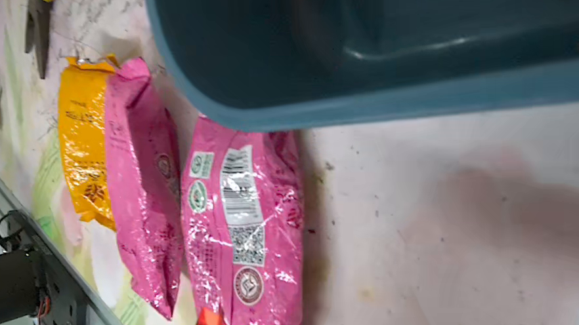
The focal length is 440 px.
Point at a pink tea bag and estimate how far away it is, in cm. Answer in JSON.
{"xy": [141, 141], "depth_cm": 22.6}
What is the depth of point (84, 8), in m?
0.331
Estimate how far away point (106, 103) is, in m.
0.254
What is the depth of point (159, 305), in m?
0.249
